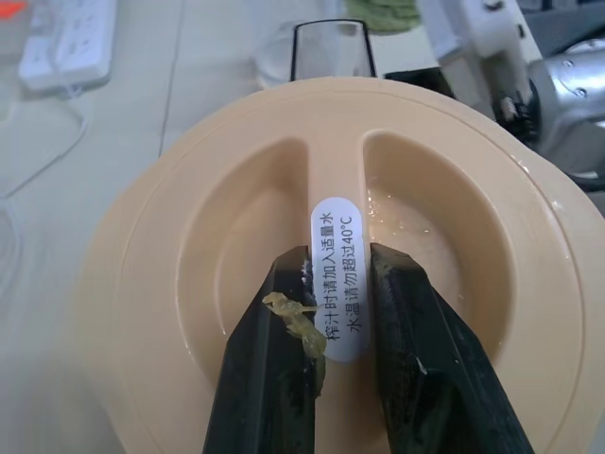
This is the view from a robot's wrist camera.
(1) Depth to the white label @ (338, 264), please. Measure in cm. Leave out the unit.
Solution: 9.2
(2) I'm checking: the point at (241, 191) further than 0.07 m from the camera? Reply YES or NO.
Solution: YES
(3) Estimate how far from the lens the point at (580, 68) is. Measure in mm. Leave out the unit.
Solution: 184
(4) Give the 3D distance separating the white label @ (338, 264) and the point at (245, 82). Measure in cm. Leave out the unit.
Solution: 32.8
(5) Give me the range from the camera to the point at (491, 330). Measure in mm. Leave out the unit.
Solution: 95
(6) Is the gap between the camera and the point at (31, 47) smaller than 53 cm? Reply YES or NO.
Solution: YES
